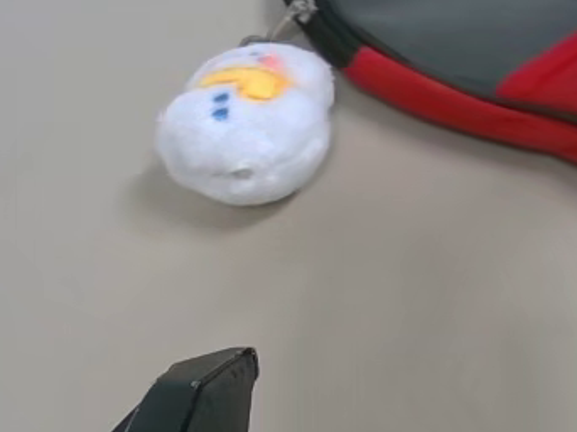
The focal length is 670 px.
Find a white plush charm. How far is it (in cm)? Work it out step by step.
Location: (245, 137)
Edge pixels: (161, 116), (329, 129)
Size in the image = sqrt((329 - 161)**2 + (129 - 116)**2) = 169 px
True size ~ 5.2 cm
Depth = focal length * true size / size in the image = 670 * 5.2 / 169 = 20.6 cm
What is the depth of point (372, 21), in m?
0.25
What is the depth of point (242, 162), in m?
0.20
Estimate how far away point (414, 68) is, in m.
0.23
